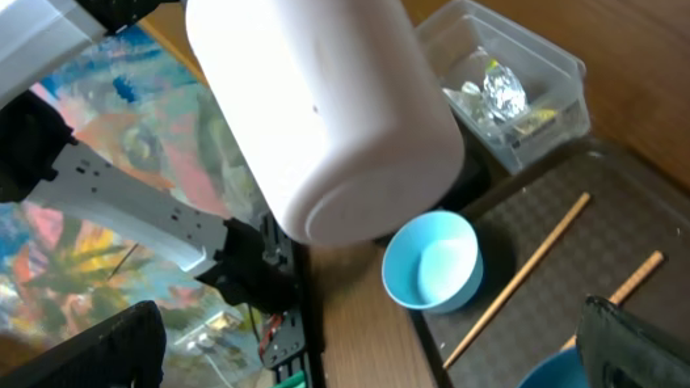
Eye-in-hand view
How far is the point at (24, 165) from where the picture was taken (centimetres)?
39.3 cm
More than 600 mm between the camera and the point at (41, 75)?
no
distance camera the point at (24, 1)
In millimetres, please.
268 mm
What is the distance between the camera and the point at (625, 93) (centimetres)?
50.0 cm
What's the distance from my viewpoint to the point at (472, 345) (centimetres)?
43.8 cm
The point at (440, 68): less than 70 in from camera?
yes
